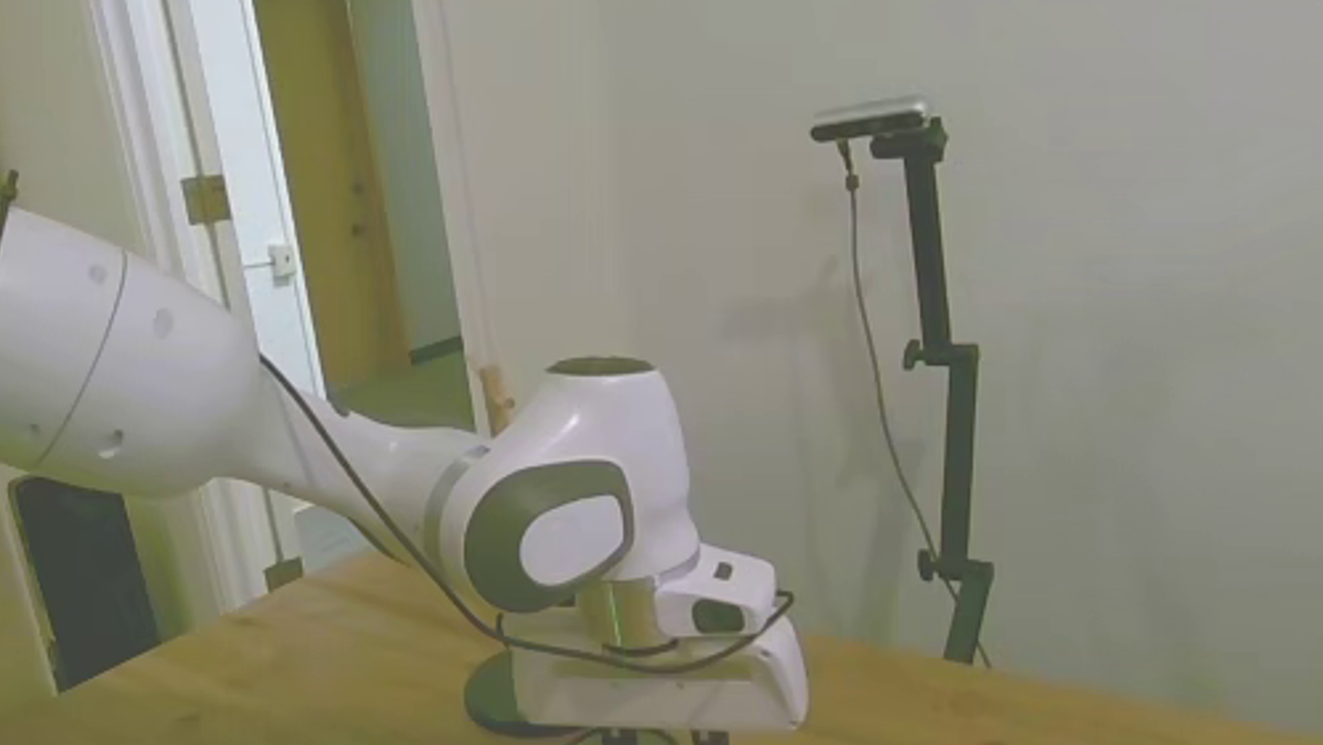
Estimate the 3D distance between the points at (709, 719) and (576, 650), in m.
0.097
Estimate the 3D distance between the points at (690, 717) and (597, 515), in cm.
18.3
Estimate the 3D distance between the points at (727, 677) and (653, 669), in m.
0.049
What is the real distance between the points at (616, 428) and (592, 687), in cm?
19.9
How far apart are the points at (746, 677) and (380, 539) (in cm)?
24.8
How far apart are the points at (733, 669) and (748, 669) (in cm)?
1.0
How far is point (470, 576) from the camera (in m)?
0.575
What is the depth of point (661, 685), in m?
0.685
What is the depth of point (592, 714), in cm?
71.0
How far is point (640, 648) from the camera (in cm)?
66.8
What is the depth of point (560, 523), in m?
0.577
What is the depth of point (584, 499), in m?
0.582
